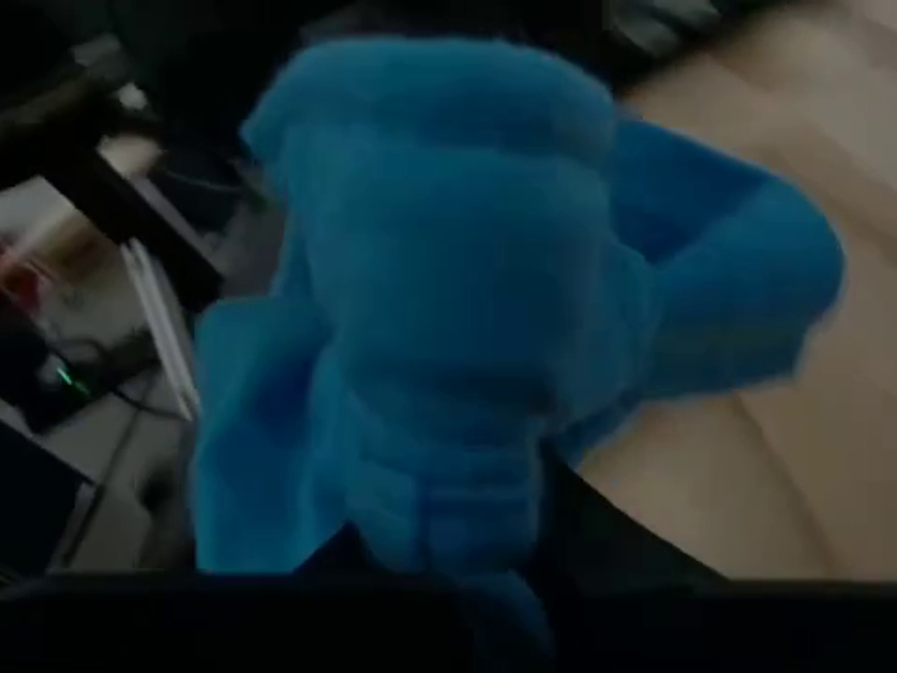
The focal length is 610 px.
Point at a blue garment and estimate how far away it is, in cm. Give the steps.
Position in the image: (550, 270)
Edges: (505, 576), (532, 51)
Apparent span = √((532 − 505)² + (576 − 51)²) = 526 px
Actual span ≈ 5.3 cm
Distance = focal length × actual span ÷ apparent span = 610 × 5.3 ÷ 526 = 6.1 cm
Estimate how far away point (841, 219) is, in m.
0.255
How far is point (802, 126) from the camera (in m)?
0.307
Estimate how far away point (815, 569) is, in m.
0.177
